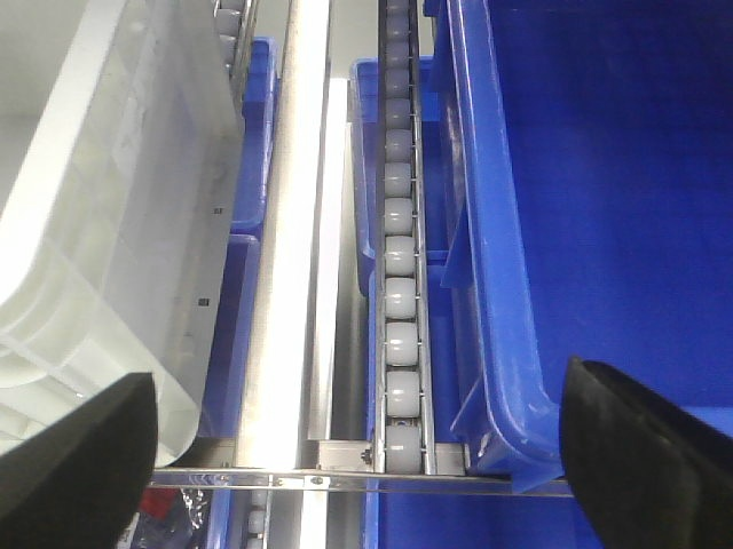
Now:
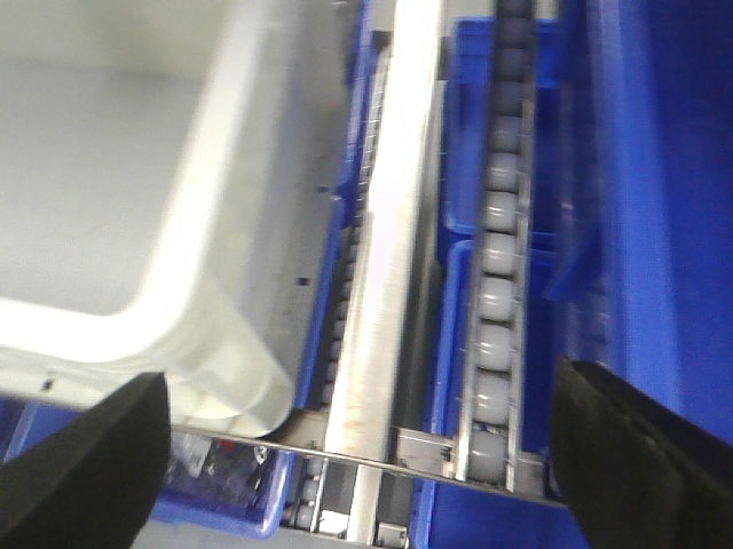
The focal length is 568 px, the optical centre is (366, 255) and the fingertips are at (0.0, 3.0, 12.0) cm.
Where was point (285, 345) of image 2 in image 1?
[189, 370]
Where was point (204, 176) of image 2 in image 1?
[51, 156]
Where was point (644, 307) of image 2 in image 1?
[497, 260]
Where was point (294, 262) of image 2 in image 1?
[192, 284]
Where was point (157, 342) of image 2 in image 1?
[1, 315]
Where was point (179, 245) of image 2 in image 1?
[24, 221]
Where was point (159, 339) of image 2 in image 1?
[3, 311]
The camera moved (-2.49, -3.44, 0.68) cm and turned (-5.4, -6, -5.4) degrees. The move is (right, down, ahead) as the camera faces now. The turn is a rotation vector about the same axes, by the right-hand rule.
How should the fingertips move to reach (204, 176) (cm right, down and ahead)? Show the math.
In image 1: (51, 156)
Lens distortion: small
With the camera's turn undone = (51, 156) rotated by (5.4, 6, 5.4) degrees = (131, 80)
Shift in y = 80 - 176 = -96 px
Pixels from centre = 80 - 255 = -175 px
Depth = (focal length · move down - pixels from centre · move ahead) / shift = (568 · (-3.44) - (-175) · 0.68) / (-96) = (-1953.92 - (-119)) / (-96) = -1834.92 / (-96) = 19.1 cm
Right of the camera = (x - centre x) · depth / focal length = (204 - 366) · 19.1 / 568 = -5.4 cm
Down from the camera = (y - centre y) · depth / focal length = (176 - 255) · 19.1 / 568 = -2.7 cm
From the fingertips = (right, down, depth) - fingertips = (-5.4, -2.7, 19.1) - (0.0, 3.0, 12.0) = (-5.4, -5.7, 7.1) cm
Is that point where the fingertips would close? no
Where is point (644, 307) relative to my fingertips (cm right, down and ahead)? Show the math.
In image 1: (497, 260)
Lens distortion: small
With the camera's turn undone = (497, 260) rotated by (5.4, 6, 5.4) degrees = (563, 221)
Shift in y = 221 - 307 = -86 px
Pixels from centre = 221 - 255 = -34 px
Depth = (focal length · move down - pixels from centre · move ahead) / shift = (568 · (-3.44) - (-34) · 0.68) / (-86) = (-1953.92 - (-23.12)) / (-86) = -1930.8 / (-86) = 22.5 cm
Right of the camera ≈ 10.8 cm
Down from the camera ≈ 2.0 cm
From the fingertips = (right, down, depth) - fingertips = (10.8, 2.0, 22.5) - (0.0, 3.0, 12.0) = (10.8, -1.0, 10.5) cm
Is that point where the fingertips would close? no
